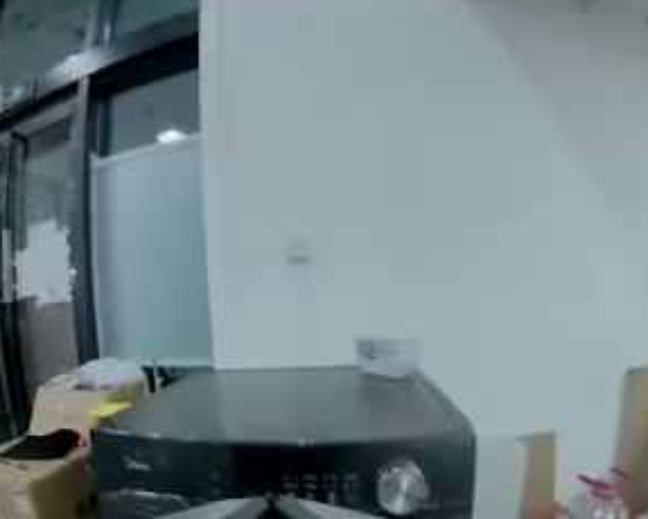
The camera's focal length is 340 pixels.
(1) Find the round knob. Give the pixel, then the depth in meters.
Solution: (403, 486), 0.36 m
